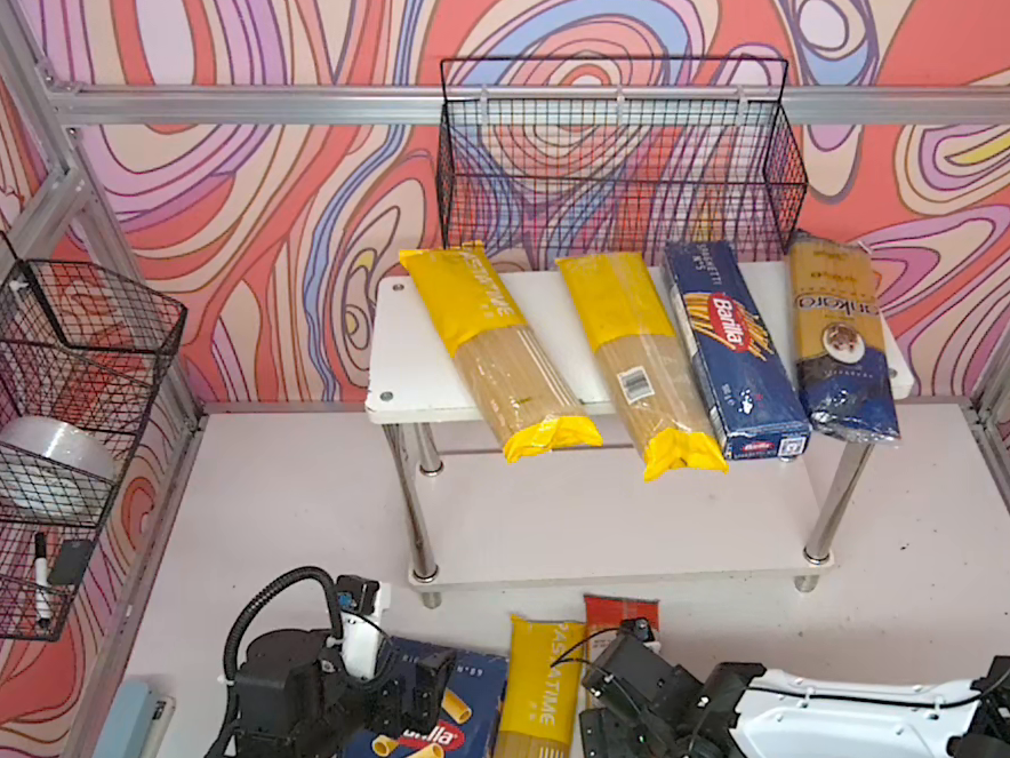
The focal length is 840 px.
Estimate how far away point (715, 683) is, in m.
0.67
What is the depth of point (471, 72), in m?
0.92
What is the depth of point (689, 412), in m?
0.70
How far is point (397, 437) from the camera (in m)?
0.78
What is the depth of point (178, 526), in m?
1.10
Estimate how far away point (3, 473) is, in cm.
72.3
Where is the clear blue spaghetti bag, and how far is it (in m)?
(841, 354), 0.755 m
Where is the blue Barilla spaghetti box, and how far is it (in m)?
(761, 420), 0.693 m
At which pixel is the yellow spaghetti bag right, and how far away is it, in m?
(650, 381), 0.724 m
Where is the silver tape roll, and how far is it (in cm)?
(43, 468), 70.6 cm
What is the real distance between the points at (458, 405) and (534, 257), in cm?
41.6
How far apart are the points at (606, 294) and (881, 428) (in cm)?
28.9
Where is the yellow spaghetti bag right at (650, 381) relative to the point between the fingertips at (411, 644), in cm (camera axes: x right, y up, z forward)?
22.7, 25.0, -12.1
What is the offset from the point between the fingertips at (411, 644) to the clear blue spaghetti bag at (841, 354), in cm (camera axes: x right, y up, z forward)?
40.3, 27.8, -8.9
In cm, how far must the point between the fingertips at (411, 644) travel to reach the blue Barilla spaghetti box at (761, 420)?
41.0
